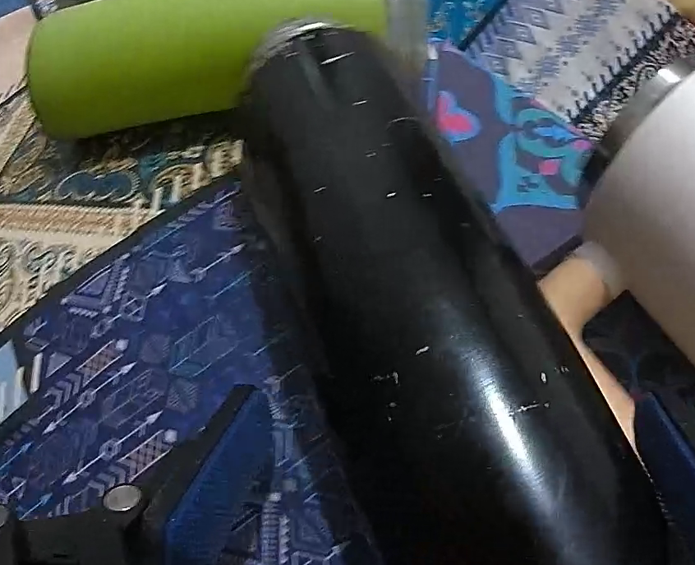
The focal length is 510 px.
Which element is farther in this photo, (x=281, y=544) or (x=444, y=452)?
(x=281, y=544)

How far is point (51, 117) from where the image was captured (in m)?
0.19

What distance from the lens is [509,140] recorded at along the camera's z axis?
202 mm

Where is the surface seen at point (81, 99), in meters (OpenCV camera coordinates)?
(-0.119, -0.076, 0.189)

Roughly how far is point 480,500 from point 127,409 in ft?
0.40

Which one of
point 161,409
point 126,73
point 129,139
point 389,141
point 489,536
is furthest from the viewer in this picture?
point 129,139

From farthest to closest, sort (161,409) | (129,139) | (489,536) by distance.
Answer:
(129,139) → (161,409) → (489,536)

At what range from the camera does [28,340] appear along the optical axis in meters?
0.17

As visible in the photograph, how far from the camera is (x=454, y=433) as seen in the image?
8.8 centimetres

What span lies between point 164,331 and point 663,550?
15.9 cm

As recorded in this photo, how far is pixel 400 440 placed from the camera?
93 millimetres

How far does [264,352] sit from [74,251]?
9.9 centimetres

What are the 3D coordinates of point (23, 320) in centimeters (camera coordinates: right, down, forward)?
(-13.4, 1.6, 17.6)

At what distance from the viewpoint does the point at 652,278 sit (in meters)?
0.12

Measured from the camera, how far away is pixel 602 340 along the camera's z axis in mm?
151

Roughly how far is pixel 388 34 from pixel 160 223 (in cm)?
11.6

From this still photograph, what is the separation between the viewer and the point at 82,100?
0.622 feet

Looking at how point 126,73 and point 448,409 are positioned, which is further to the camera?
point 126,73

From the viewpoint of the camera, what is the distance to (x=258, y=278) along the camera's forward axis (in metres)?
0.18

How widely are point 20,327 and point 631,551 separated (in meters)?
0.21

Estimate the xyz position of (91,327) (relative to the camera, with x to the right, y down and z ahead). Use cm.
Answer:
(-9.6, 1.7, 17.2)

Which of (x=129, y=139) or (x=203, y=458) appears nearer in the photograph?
(x=203, y=458)

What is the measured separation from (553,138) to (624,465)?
0.16m
